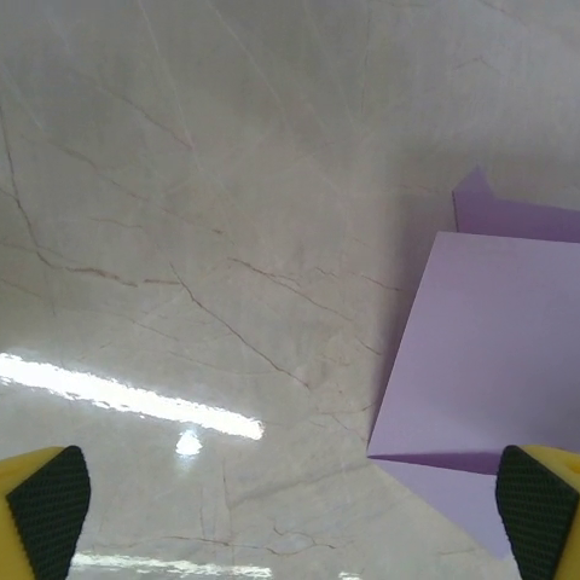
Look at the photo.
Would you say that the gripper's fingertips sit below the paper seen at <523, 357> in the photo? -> Yes.
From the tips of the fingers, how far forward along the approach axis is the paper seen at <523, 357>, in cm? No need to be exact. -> 7 cm more.
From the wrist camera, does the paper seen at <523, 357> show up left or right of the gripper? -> Right, judging by the image.
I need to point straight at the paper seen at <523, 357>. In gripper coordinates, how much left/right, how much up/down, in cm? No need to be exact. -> Shift 8 cm right and 2 cm down.
